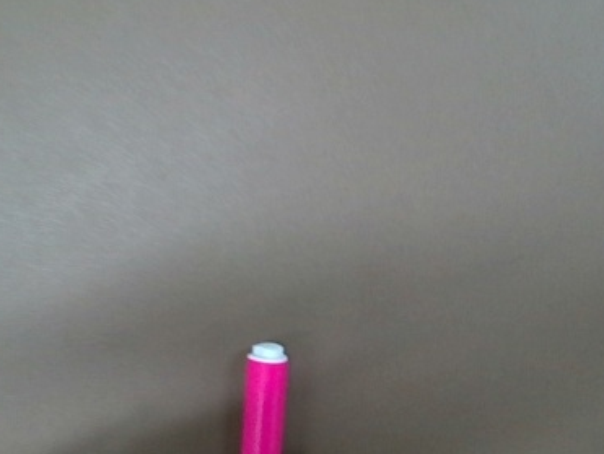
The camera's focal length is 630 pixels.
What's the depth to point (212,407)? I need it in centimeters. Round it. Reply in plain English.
I'd estimate 24 cm.
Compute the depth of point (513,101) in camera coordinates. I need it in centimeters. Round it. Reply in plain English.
Maybe 26 cm.
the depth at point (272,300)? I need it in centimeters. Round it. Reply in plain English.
Somewhere near 24 cm.
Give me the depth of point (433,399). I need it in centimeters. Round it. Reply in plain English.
Roughly 26 cm.
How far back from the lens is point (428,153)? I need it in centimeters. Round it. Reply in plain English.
Close to 26 cm.
